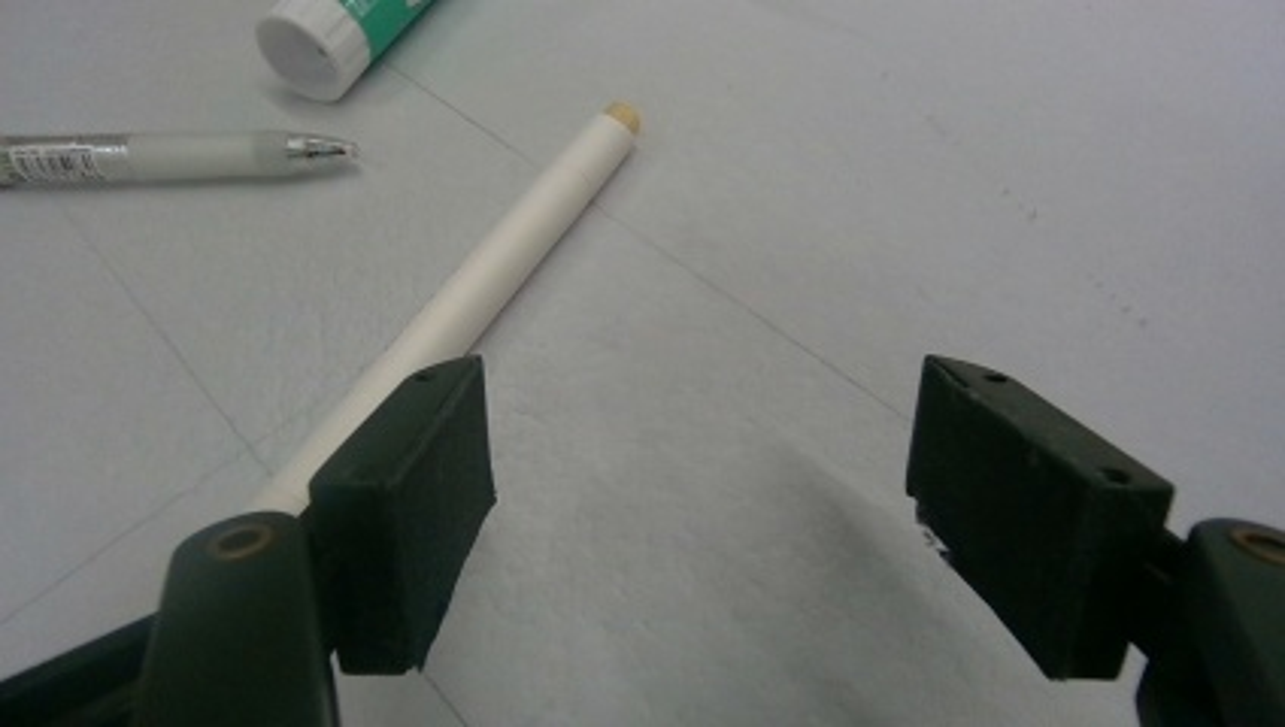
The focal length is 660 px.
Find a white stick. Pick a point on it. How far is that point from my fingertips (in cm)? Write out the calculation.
Where the fingertips would meet: at (693, 400), depth ≈ 11.2 cm
White stick: at (489, 274), depth ≈ 13.8 cm
Ahead = object depth − fingertip depth = 13.8 − 11.2 = 2.6 cm
Right of the fingertips ≈ -4.1 cm
Down from the fingertips ≈ -2.5 cm
Straight-line distance = √(ahead² + right² + down²) = √(2.6² + (-4.1)² + (-2.5)²) = 5.5 cm
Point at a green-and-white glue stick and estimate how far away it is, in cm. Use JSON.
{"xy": [343, 34], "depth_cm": 17.4}
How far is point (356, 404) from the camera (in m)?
0.106
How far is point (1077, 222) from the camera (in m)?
0.161
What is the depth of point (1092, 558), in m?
0.065
